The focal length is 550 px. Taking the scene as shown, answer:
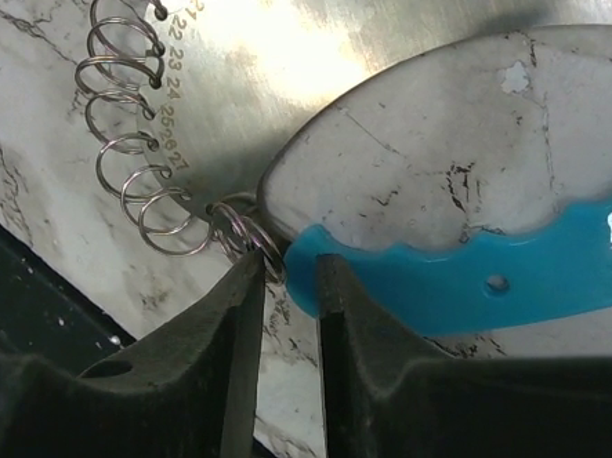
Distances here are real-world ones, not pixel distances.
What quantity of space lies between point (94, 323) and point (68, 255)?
29 mm

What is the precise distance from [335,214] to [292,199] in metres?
0.013

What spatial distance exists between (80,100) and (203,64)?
0.049 meters

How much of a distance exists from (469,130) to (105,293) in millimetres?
142

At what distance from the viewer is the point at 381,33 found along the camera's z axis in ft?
0.426

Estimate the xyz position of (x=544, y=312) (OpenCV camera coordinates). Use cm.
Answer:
(6.0, 2.1, 13.7)

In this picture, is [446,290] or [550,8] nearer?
[550,8]

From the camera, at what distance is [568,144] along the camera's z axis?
124 millimetres

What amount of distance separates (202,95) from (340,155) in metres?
0.044

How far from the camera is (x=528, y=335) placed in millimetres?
146

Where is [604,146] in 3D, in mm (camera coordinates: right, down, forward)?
(68, -19, 121)

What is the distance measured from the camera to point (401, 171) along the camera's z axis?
0.465 ft

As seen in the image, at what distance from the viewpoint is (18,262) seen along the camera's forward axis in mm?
216

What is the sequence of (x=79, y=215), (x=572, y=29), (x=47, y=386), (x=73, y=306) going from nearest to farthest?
(x=47, y=386), (x=572, y=29), (x=79, y=215), (x=73, y=306)

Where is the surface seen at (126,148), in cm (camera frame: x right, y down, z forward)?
(-5.7, -2.6, 17.3)

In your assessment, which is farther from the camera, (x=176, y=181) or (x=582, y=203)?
(x=176, y=181)

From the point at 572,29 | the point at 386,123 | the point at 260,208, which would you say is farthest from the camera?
the point at 260,208

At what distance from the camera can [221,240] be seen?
0.172m

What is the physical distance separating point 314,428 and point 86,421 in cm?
16.0

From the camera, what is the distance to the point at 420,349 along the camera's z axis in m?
0.082

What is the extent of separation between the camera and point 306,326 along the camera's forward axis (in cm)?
17.3

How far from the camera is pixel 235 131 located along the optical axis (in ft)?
0.511

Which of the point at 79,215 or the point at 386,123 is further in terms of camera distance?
the point at 79,215
